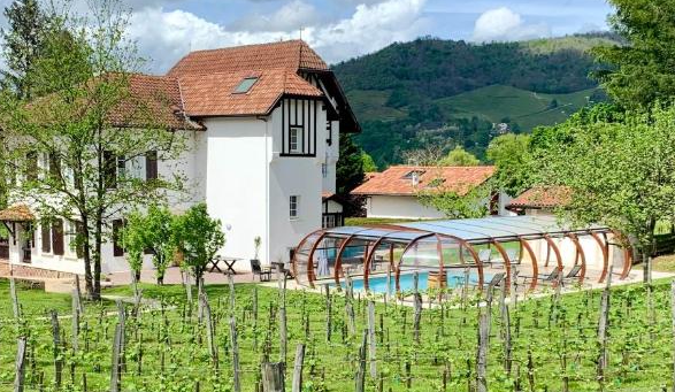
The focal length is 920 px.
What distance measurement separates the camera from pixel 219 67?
41861 mm

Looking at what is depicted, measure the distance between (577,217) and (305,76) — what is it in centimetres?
1481

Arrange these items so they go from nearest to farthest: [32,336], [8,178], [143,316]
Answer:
[32,336]
[143,316]
[8,178]

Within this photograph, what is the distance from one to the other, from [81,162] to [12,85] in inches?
117

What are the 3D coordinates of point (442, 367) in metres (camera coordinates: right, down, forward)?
(1.64, 2.70, 14.70)

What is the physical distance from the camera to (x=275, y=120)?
35.3m

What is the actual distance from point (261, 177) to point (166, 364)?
21.0 m

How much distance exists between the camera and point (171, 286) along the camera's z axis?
101 feet

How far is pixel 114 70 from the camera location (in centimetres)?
2677

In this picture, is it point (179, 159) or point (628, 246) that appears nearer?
point (628, 246)

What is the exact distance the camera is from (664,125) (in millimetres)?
27570

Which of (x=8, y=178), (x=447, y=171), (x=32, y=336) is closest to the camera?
(x=32, y=336)

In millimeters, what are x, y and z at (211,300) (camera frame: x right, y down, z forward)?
(-3496, 2879, 25395)

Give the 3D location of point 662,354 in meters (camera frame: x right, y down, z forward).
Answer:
(5.07, 2.47, 14.63)

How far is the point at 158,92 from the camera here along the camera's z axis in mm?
36474

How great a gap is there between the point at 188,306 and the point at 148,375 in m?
7.94

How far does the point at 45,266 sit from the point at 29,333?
69.5 ft

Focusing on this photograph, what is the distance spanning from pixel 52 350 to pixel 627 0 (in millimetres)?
27653

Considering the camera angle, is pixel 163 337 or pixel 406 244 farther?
pixel 406 244

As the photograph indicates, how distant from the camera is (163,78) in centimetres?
3902

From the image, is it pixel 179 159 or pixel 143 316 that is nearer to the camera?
pixel 143 316

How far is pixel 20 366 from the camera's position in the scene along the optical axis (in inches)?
369

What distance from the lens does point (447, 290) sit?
2629 cm
